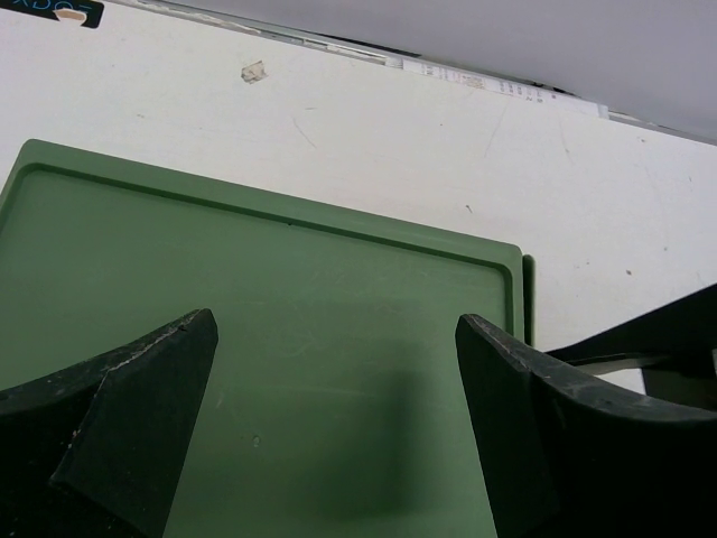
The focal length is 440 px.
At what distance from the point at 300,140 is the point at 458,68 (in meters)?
0.250

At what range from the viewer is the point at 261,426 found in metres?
0.146

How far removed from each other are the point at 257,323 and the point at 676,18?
595mm

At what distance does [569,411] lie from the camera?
7.3 cm

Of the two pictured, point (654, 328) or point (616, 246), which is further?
point (616, 246)

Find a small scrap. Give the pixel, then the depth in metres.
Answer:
(253, 72), 0.455 metres

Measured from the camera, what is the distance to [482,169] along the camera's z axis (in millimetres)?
491

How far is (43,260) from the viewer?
0.142 m

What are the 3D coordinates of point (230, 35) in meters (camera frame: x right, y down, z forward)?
(-0.127, -0.252, 0.463)

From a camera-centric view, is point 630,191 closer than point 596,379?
No

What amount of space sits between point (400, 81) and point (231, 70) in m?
0.188

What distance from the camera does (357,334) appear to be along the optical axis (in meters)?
0.164

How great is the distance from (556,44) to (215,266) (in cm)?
54.1

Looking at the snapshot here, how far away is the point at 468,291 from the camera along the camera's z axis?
0.181m

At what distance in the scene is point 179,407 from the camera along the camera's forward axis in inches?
4.80

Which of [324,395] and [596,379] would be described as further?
[324,395]

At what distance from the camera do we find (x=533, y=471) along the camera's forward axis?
0.285 feet

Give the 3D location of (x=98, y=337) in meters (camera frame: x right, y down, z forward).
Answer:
(-0.081, 0.021, 0.140)
